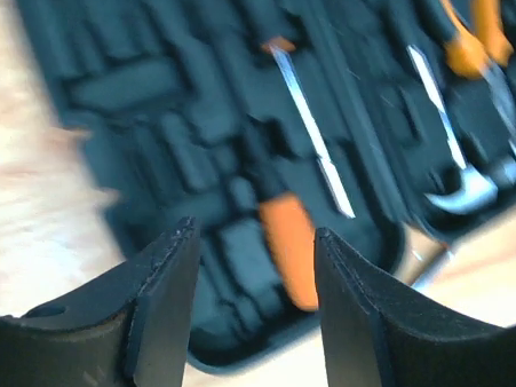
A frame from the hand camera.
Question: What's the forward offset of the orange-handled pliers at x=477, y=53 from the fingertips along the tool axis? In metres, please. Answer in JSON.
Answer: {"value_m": 0.162}

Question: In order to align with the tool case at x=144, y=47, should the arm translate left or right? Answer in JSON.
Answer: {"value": "left"}

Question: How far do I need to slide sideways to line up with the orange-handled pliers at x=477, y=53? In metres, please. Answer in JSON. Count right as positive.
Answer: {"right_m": 0.137}

